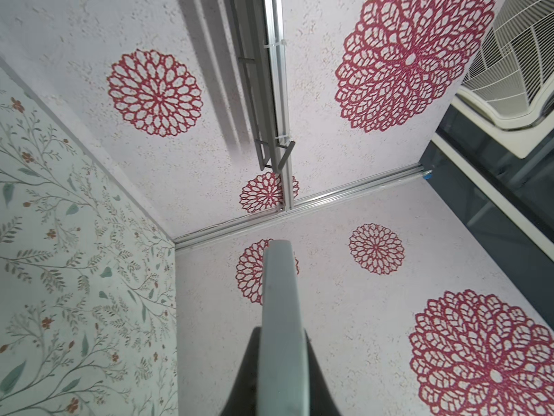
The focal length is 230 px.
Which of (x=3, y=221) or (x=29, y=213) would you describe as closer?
(x=3, y=221)

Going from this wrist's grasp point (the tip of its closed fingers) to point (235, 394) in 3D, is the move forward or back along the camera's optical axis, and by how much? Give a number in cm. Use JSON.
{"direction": "back", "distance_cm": 3.4}

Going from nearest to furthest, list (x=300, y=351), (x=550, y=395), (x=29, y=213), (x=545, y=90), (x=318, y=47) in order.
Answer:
(x=300, y=351), (x=29, y=213), (x=318, y=47), (x=550, y=395), (x=545, y=90)

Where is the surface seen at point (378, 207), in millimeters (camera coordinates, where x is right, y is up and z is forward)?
(368, 2, 841)

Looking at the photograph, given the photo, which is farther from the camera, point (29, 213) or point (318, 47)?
point (318, 47)

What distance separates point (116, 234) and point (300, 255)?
0.51 meters

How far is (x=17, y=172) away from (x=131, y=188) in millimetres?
298

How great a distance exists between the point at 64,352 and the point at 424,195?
100.8cm

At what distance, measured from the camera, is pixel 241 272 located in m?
0.78

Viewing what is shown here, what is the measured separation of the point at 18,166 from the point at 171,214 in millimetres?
428

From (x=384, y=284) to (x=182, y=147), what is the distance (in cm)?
67.1

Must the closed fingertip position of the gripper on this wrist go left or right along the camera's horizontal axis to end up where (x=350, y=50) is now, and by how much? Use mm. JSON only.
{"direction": "right", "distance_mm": 159}

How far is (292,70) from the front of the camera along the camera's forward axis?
0.49 metres

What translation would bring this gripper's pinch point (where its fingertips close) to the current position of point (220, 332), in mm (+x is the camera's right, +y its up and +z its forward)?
(-164, -291, 589)

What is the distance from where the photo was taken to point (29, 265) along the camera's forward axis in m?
0.30

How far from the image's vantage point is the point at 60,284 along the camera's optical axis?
13.19 inches

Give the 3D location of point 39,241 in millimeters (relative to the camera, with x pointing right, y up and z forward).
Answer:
(-325, -43, 320)

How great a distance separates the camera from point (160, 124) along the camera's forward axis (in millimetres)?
518

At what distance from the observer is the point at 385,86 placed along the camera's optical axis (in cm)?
58.8

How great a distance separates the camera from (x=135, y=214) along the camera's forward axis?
586mm

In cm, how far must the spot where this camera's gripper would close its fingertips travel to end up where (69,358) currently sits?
38.6

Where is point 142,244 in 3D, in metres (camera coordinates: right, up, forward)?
(-0.333, -0.085, 0.580)

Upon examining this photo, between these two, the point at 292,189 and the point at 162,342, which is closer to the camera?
the point at 162,342

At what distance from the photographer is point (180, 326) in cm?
70.5

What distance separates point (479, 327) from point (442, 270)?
15.1cm

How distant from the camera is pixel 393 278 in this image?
70.7cm

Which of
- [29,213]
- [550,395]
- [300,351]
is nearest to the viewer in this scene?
[300,351]
